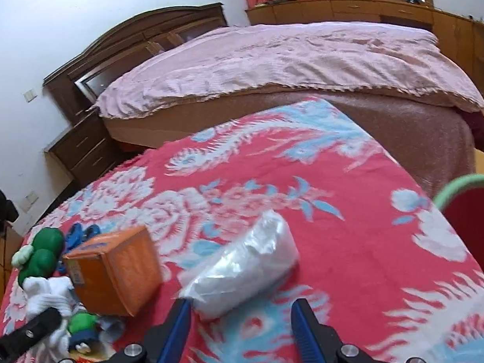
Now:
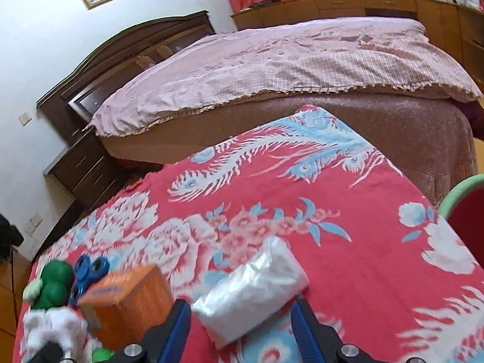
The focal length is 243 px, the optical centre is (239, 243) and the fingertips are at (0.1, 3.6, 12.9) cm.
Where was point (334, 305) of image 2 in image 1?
[322, 280]
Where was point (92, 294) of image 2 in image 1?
[79, 249]
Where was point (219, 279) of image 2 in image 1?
[208, 249]
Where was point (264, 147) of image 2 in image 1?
[264, 130]
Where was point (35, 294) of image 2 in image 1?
[25, 259]
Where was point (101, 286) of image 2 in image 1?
[89, 243]
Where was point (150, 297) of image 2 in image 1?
[136, 258]
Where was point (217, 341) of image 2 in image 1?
[202, 313]
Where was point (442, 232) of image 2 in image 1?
[435, 220]
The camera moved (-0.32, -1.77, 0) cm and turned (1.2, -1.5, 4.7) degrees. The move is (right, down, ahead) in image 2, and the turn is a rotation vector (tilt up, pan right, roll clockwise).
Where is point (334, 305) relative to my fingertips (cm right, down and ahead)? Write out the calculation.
Same point in image 1: (322, 280)
Lens distortion: too large to triangulate
Depth ≈ 13.6 cm
Right of the camera ≈ 5.7 cm
Down from the camera ≈ 3.8 cm
Offset = (right, down, depth) - fingertips = (5.7, 3.8, 13.6) - (0.1, 3.6, 12.9) = (5.6, 0.2, 0.7) cm
Between the fingers? no
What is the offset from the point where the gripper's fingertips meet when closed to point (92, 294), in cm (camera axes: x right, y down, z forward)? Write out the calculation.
Same point in image 1: (79, 249)
Lens distortion: too large to triangulate
Depth ≈ 13.3 cm
Right of the camera ≈ -9.5 cm
Down from the camera ≈ 3.3 cm
Offset = (right, down, depth) - fingertips = (-9.5, 3.3, 13.3) - (0.1, 3.6, 12.9) = (-9.6, -0.3, 0.4) cm
Between the fingers? no
